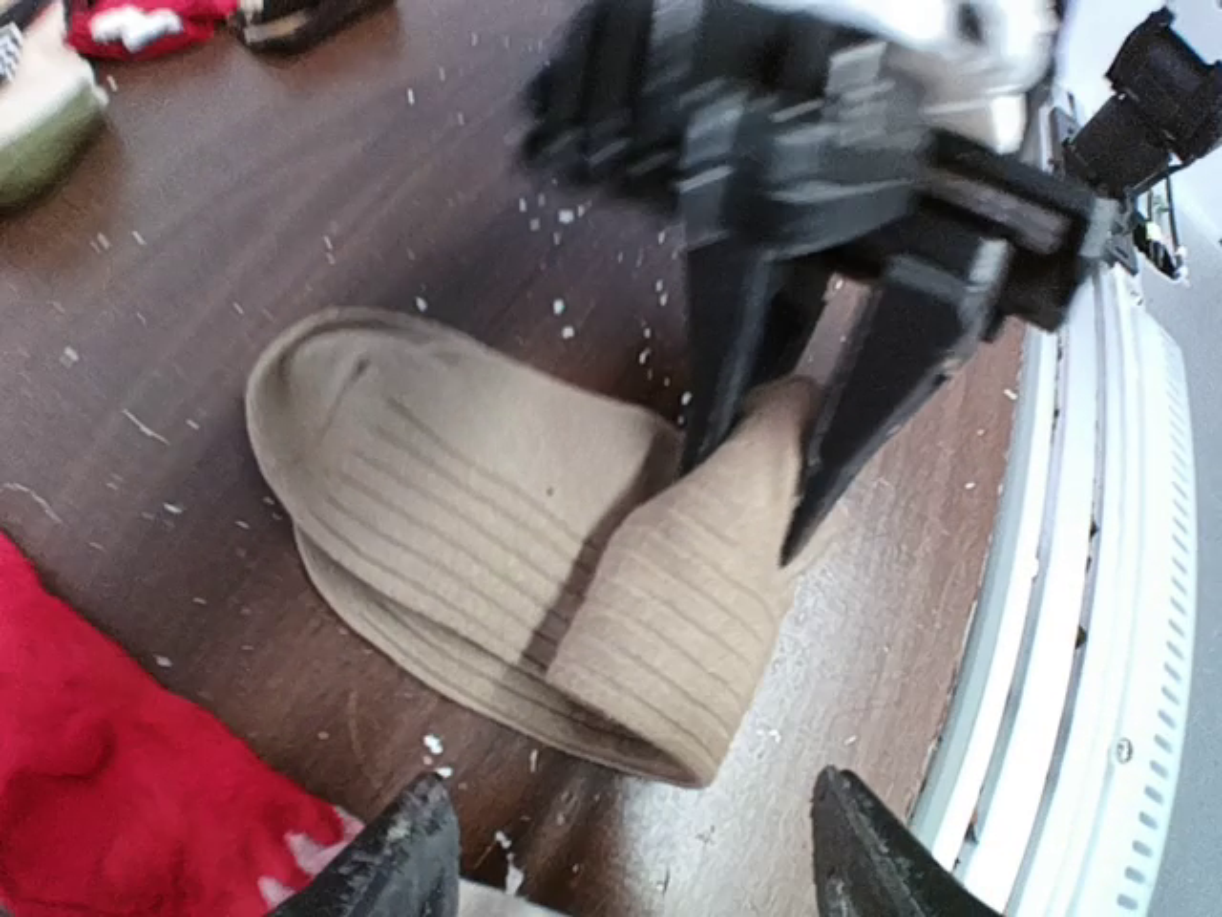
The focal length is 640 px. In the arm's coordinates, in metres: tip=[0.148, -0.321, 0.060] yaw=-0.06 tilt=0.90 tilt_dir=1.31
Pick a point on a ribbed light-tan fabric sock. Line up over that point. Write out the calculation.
Ribbed light-tan fabric sock: pixel (499, 524)
Going straight down, the gripper lands at: (582, 791)
Offset right in the image ≈ -0.023 m
Offset up in the image ≈ 0.062 m
Image right, in the arm's axes = (cos(yaw), sin(yaw)) = (cos(-0.06), sin(-0.06)) = (0.998, -0.060)
Image up, in the arm's axes = (-sin(yaw), cos(yaw)) = (0.060, 0.998)
Move = offset right × image right + offset up × image up = -0.023 × (0.998, -0.060) + 0.062 × (0.060, 0.998) = (-0.019, 0.063) m
Target = tip + move = (0.148, -0.321) + (-0.019, 0.063) = (0.129, -0.258) m
Distance to move = √((-0.019)² + 0.063²) = 0.066 m
Already lined up (within 0.02 m)? 0.066 ≥ 0.02, so no
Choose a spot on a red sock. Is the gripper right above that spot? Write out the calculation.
Red sock: pixel (138, 810)
Going straight down, the gripper lands at: (582, 791)
Offset right in the image ≈ -0.103 m
Offset up in the image ≈ -0.016 m
Image right, in the arm's axes = (cos(yaw), sin(yaw)) = (cos(-0.06), sin(-0.06)) = (0.998, -0.060)
Image up, in the arm's axes = (-sin(yaw), cos(yaw)) = (0.060, 0.998)
Move = offset right × image right + offset up × image up = -0.103 × (0.998, -0.060) + (-0.016) × (0.060, 0.998) = (-0.104, -0.010) m
Target = tip + move = (0.148, -0.321) + (-0.104, -0.010) = (0.044, -0.331) m
Distance to move = √((-0.104)² + (-0.010)²) = 0.104 m
Lined up (within 0.02 m)? 0.104 ≥ 0.02, so no
